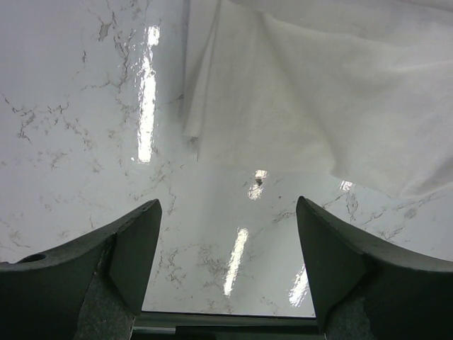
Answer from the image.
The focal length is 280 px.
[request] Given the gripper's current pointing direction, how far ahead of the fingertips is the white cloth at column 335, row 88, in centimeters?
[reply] 9.8 cm
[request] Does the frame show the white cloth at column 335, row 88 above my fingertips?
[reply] yes
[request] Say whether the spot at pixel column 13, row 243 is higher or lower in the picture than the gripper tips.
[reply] lower
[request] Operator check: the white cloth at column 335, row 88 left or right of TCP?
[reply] right
